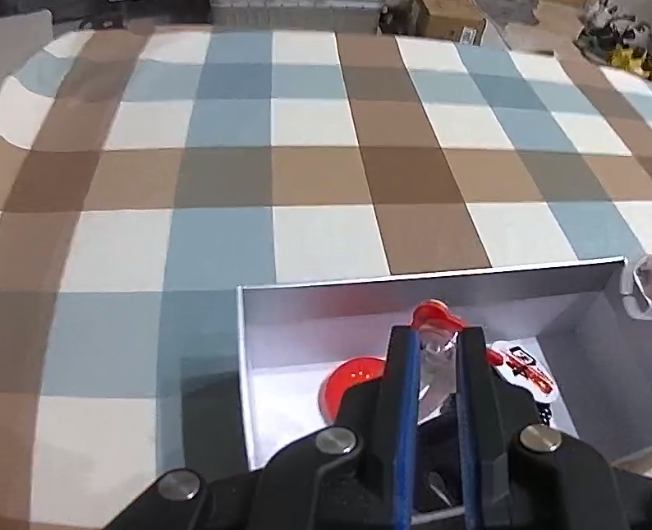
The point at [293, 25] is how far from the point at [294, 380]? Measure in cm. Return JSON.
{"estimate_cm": 122.6}
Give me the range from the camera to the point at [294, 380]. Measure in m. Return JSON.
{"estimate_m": 0.235}
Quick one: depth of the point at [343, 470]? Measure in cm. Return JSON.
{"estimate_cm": 7.7}
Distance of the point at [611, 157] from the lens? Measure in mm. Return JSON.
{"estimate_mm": 387}
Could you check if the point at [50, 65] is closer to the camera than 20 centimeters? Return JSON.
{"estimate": false}
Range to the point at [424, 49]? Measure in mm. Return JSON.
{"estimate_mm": 482}
